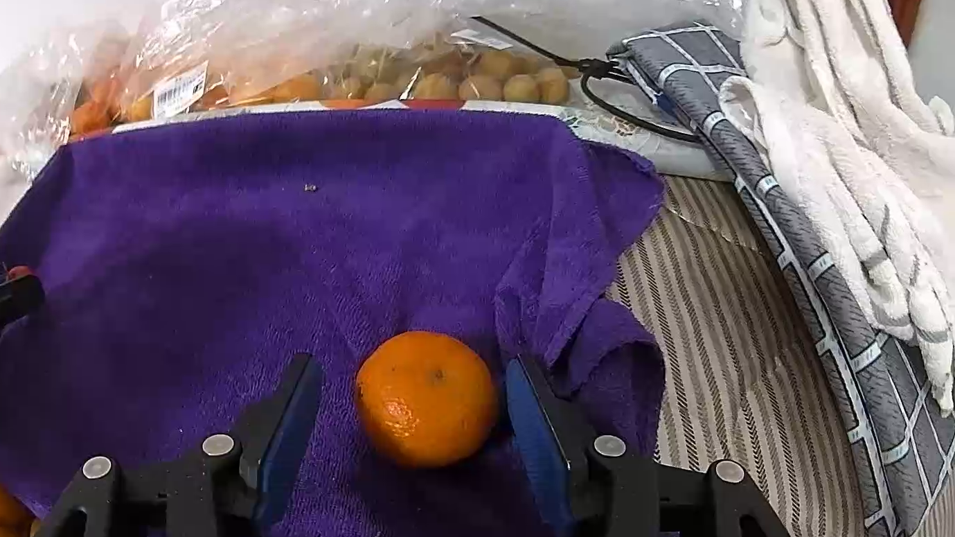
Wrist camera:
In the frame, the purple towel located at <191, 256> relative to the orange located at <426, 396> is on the left.
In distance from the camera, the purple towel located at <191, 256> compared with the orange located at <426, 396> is farther.
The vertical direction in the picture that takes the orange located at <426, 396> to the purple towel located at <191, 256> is up.
